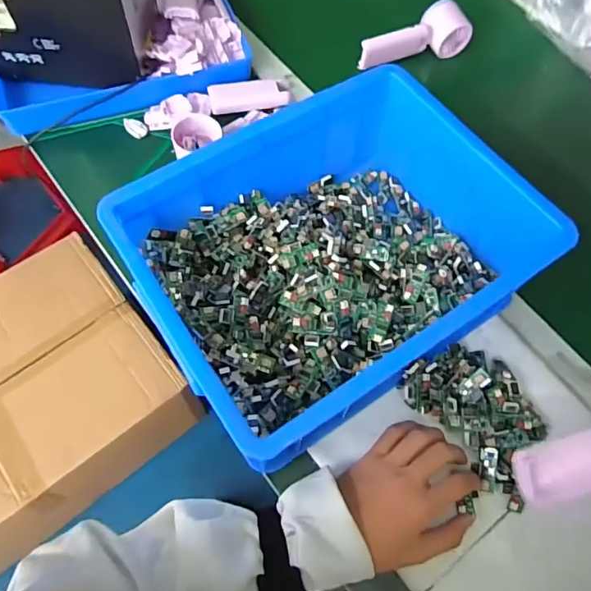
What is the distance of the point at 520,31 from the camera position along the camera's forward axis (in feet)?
2.494

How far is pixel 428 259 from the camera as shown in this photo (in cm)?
50.7

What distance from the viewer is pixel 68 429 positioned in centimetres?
83.3

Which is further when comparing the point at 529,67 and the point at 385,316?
the point at 529,67

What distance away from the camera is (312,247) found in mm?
473

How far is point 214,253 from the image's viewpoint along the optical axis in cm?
47.9

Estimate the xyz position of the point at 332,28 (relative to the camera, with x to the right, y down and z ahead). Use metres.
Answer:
(0.061, -0.433, 0.781)

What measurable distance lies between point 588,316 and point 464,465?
1.320 feet

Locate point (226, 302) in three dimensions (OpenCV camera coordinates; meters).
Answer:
(-0.062, 0.006, 0.431)

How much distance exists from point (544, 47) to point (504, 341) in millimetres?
524

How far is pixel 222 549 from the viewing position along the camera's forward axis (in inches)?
13.99

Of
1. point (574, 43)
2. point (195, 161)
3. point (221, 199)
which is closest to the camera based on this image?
point (195, 161)

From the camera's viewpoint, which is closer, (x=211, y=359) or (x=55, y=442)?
(x=211, y=359)

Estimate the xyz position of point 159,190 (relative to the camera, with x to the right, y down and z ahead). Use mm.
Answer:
(-121, -93, 429)

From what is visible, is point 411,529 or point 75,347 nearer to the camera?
point 411,529

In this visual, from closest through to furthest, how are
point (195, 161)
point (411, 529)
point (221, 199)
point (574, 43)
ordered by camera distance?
1. point (411, 529)
2. point (195, 161)
3. point (221, 199)
4. point (574, 43)

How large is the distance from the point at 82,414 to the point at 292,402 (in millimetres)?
583

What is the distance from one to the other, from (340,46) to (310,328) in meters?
0.546

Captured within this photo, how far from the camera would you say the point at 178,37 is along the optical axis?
58.9 cm

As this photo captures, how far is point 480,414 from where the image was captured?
0.455 metres

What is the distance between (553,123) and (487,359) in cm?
44.1

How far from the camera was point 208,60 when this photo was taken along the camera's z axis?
0.596 metres

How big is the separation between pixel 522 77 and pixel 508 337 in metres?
0.481
